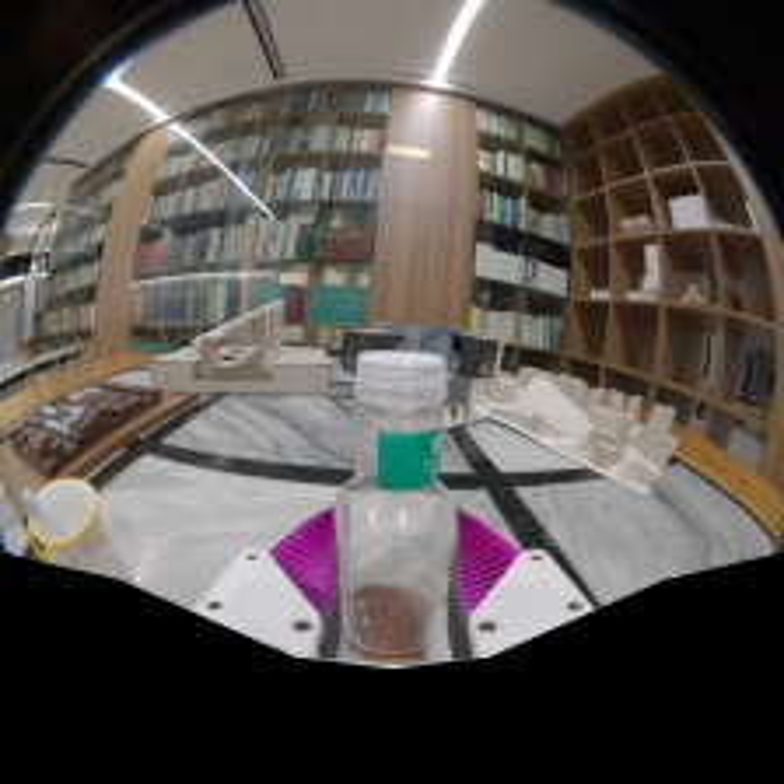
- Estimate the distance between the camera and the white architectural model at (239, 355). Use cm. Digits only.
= 79.6
